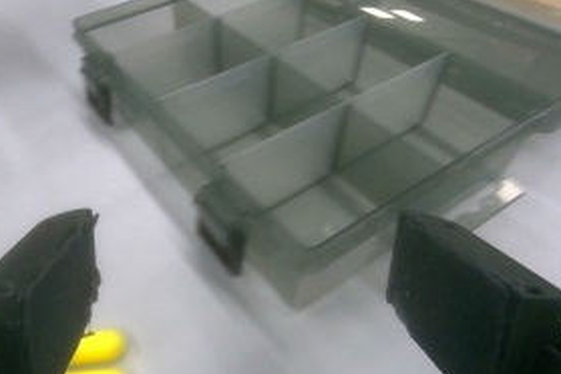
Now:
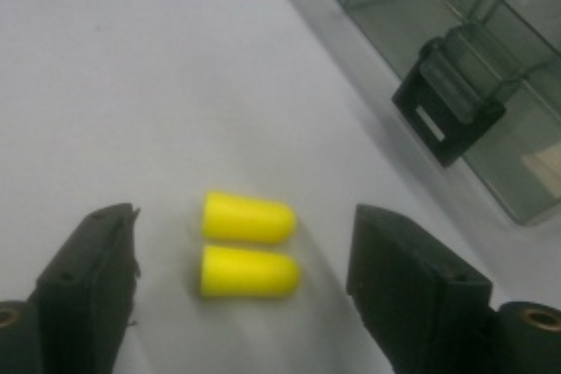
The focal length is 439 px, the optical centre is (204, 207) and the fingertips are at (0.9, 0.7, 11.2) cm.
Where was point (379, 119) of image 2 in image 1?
[194, 248]
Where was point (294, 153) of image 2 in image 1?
[131, 286]
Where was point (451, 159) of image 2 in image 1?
[241, 270]
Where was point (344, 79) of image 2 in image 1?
[171, 222]
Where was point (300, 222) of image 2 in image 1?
[134, 339]
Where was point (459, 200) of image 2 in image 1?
[253, 298]
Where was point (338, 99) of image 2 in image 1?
[166, 239]
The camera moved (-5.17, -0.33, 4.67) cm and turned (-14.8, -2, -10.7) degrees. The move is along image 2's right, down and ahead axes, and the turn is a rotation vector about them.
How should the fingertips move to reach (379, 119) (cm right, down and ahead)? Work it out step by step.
Same point in image 1: (194, 248)
Lens distortion: small
Without the rotation = (194, 248) rotated by (14.8, 2, 10.7) degrees = (212, 133)
Parallax in x = 212 − 379 = -167 px
Pixels from centre = 212 − 204 = 8 px
Depth = (focal length × move right − pixels from centre × move ahead) / parallax = (439 × (-5.17) − 8 × 4.67) / (-167) = (-2269.63 − 37.36) / (-167) = -2306.99 / (-167) = 13.8 cm
Right of the camera = (x − centre x) × depth / focal length = (379 − 204) × 13.8 / 439 = 5.5 cm
Down from the camera = (y − centre y) × depth / focal length = (119 − 207) × 13.8 / 439 = -2.8 cm
From the fingertips = (right, down, depth) − fingertips = (5.5, -2.8, 13.8) − (0.9, 0.7, 11.2) = (4.6, -3.5, 2.6) cm
Between the fingers? no
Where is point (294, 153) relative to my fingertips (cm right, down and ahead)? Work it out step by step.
Same point in image 1: (131, 286)
Lens distortion: small
Without the rotation = (131, 286) rotated by (14.8, 2, 10.7) degrees = (145, 159)
Parallax in x = 145 − 294 = -149 px
Pixels from centre = 145 − 204 = -59 px
Depth = (focal length × move right − pixels from centre × move ahead) / parallax = (439 × (-5.17) − (-59) × 4.67) / (-149) = (-2269.63 − (-275.53)) / (-149) = -1994.1 / (-149) = 13.4 cm
Right of the camera = (x − centre x) × depth / focal length = (294 − 204) × 13.4 / 439 = 2.7 cm
Down from the camera = (y − centre y) × depth / focal length = (153 − 207) × 13.4 / 439 = -1.6 cm
From the fingertips = (right, down, depth) − fingertips = (2.7, -1.6, 13.4) − (0.9, 0.7, 11.2) = (1.8, -2.3, 2.2) cm
Between the fingers? no
